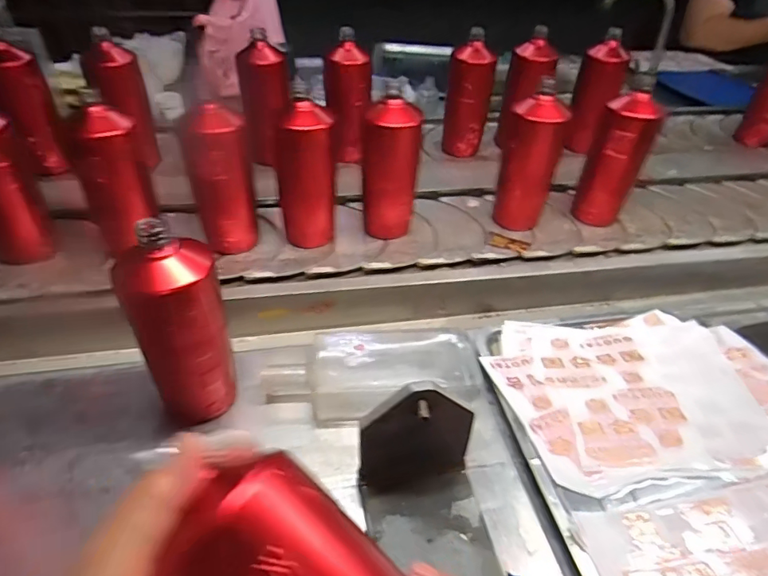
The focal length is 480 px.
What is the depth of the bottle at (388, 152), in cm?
65.4
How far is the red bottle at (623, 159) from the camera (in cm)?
68.5
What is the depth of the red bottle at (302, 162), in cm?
63.6
